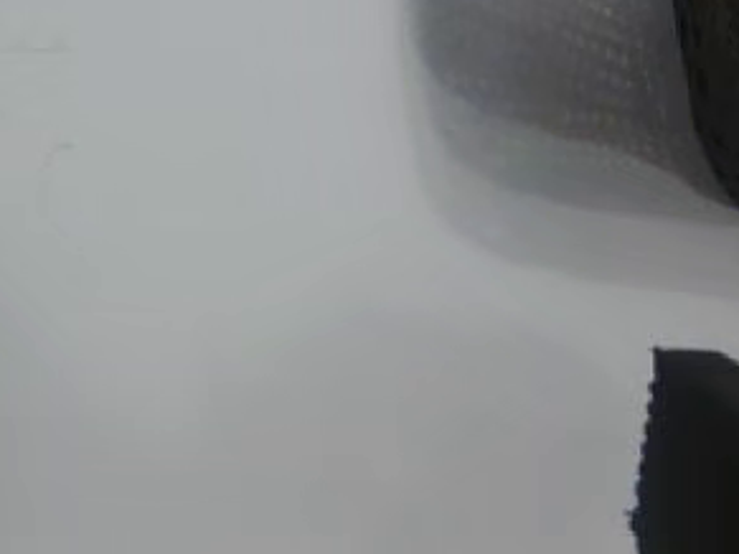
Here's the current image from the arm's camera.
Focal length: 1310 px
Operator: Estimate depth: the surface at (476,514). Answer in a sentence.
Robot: The depth is 38.1 cm.
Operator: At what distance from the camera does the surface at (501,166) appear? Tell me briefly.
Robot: 45.2 cm or so.
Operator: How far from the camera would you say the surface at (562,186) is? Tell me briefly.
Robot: Approximately 45.1 cm.
